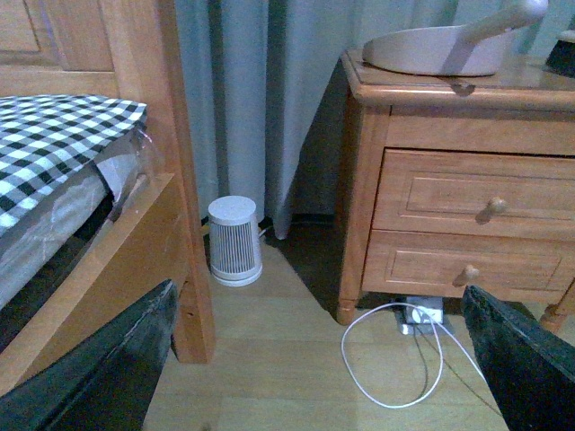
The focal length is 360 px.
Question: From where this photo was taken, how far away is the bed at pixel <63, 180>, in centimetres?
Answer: ~28.7 centimetres

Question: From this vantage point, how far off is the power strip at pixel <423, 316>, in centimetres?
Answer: ~79.3 centimetres

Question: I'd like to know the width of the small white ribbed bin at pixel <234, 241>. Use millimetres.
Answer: ~123 millimetres

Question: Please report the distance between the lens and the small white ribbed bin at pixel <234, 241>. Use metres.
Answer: ~0.865 metres

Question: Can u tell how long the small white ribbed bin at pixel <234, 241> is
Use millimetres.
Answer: ~236 millimetres

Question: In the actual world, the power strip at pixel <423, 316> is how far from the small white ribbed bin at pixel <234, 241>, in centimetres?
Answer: ~46.7 centimetres

